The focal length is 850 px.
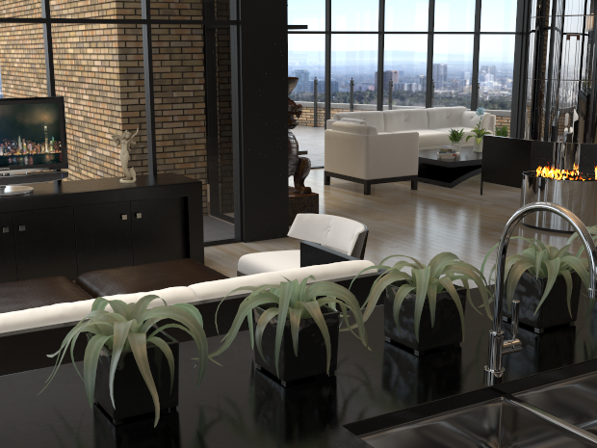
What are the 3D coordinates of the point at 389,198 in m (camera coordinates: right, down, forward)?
(1.11, -0.30, 10.44)

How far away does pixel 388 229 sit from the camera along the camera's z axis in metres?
8.65

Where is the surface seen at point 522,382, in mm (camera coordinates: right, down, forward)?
(506, 357, 1921)

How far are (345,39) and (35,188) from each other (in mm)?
7430

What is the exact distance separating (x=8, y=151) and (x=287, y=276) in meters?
3.46

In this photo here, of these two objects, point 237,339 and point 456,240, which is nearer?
point 237,339

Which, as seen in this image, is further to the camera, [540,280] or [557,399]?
[540,280]

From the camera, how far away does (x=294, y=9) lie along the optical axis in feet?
41.1

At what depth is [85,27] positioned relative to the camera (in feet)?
23.2

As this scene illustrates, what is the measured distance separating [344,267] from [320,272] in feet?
0.47

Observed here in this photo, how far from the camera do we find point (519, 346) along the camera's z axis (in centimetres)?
193

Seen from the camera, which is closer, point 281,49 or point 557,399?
point 557,399

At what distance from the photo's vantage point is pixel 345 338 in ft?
7.15

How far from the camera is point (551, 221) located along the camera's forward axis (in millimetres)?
8490

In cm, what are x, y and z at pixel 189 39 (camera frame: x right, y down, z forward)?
(-97, -163, 756)

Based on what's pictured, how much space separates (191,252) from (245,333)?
4888 mm

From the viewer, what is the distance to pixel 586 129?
8178 millimetres

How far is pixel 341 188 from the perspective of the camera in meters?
11.2

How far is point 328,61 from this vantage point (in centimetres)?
1293

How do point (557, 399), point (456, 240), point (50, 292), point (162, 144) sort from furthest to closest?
point (456, 240) → point (162, 144) → point (50, 292) → point (557, 399)

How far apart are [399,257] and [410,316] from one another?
215 inches

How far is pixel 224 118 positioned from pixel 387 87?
20.5 feet

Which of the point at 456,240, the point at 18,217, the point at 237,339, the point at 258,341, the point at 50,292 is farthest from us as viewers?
the point at 456,240
